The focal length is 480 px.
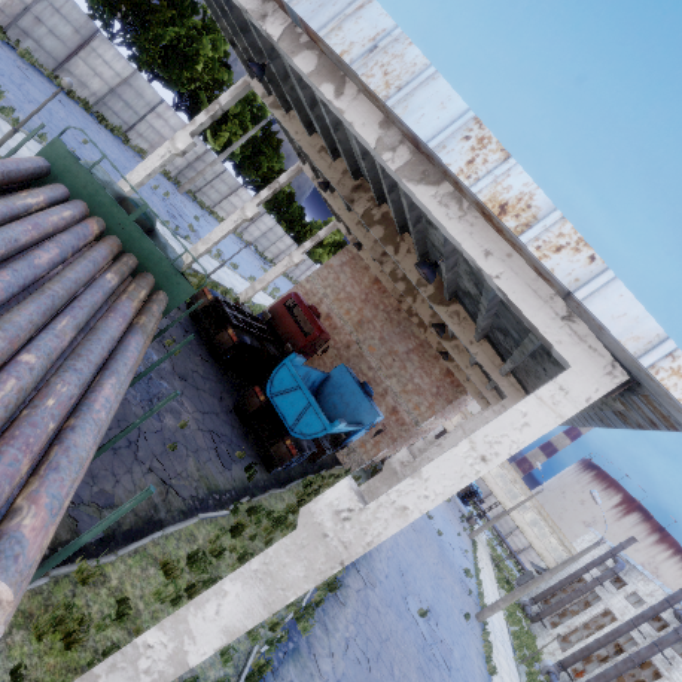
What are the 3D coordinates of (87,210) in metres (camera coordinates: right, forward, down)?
(-4.00, 6.95, -2.05)

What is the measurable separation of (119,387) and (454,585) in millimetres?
32121

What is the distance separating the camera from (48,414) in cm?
389

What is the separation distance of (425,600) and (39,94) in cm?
2978

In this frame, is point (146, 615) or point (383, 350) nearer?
point (146, 615)

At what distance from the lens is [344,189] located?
1390 cm

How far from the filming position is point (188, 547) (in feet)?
34.8

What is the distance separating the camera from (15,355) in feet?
13.3

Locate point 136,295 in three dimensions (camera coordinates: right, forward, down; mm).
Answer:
(-3007, 6662, -677)

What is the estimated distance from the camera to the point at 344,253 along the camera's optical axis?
28.3 metres

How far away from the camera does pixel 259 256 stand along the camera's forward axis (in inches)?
1987

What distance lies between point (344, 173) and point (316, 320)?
11.0 meters

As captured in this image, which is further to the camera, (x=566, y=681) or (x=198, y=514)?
(x=566, y=681)

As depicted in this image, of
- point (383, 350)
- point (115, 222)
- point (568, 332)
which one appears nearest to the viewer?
point (568, 332)

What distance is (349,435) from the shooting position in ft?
71.9

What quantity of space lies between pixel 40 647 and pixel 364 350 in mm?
21641

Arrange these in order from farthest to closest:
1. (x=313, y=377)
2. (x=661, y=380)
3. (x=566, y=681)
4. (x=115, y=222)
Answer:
(x=566, y=681), (x=313, y=377), (x=115, y=222), (x=661, y=380)

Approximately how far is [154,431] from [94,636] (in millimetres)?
5303

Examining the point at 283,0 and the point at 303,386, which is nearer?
the point at 283,0

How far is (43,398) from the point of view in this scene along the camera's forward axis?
400 cm

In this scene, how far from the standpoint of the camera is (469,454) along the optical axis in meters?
5.49

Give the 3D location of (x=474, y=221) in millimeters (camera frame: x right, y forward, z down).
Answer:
(1585, 5843, -1475)

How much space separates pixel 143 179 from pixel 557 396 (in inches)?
600
